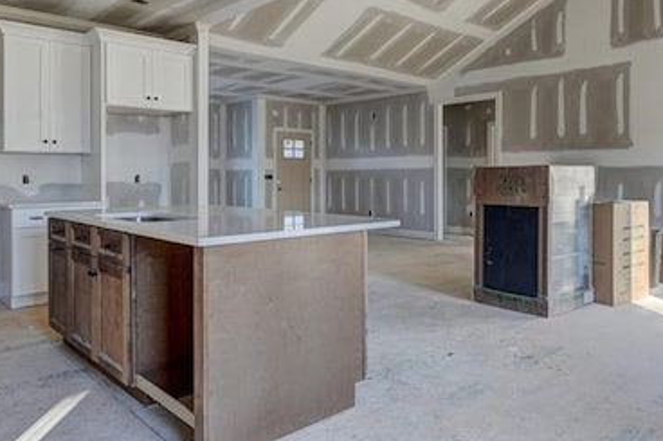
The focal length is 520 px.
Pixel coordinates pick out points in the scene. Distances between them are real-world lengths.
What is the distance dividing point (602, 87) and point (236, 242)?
21.1 ft

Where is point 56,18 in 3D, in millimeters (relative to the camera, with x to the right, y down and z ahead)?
(-2654, -1950, 4740)

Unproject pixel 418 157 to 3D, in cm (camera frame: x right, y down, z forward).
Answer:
(148, -110, 886)

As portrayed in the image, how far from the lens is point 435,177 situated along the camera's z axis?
864 cm

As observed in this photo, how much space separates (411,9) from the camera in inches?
248

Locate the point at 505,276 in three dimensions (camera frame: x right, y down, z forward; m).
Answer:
(1.48, 0.46, 4.57)

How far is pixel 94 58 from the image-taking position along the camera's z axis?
15.0ft

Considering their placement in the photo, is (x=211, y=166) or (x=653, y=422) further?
(x=211, y=166)

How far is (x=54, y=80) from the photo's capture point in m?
4.47

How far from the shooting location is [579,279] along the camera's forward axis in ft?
15.1

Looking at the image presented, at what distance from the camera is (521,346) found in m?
3.58

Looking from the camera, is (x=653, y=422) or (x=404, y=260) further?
(x=404, y=260)

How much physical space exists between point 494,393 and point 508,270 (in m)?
1.90

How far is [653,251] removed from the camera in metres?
5.40

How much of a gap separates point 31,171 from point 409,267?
166 inches

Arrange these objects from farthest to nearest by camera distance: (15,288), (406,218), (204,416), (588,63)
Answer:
(406,218) > (588,63) > (15,288) > (204,416)

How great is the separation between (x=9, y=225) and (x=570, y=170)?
15.3ft

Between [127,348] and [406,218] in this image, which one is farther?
[406,218]

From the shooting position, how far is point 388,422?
2.48 meters

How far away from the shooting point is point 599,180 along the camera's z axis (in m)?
7.01

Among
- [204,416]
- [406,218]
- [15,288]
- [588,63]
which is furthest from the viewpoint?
[406,218]

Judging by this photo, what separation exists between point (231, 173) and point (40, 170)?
214 inches

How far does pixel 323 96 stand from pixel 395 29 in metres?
3.06
